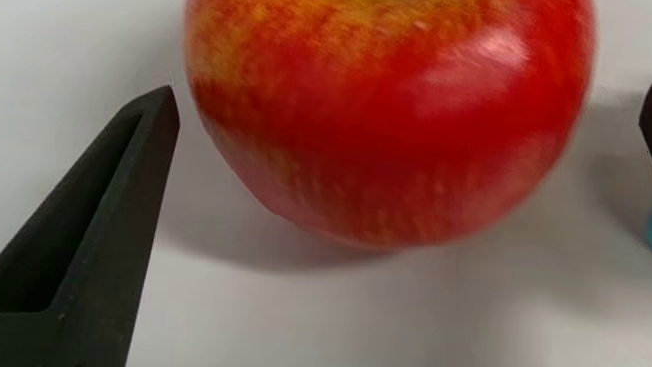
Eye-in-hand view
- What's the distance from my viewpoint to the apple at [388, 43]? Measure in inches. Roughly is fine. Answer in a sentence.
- The apple at [388, 43] is at a depth of 4 inches.
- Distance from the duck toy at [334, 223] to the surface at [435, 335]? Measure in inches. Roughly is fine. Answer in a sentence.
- I don't see any duck toy in this image.
